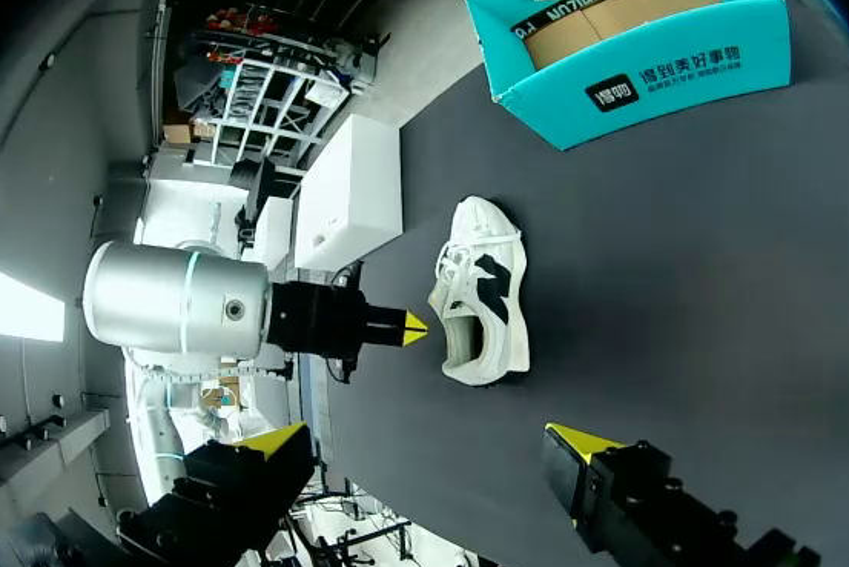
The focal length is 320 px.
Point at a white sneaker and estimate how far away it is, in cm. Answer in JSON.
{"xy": [485, 311], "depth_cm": 41.7}
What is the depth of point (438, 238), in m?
0.617
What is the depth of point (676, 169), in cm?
27.6
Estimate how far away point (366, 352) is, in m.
0.829
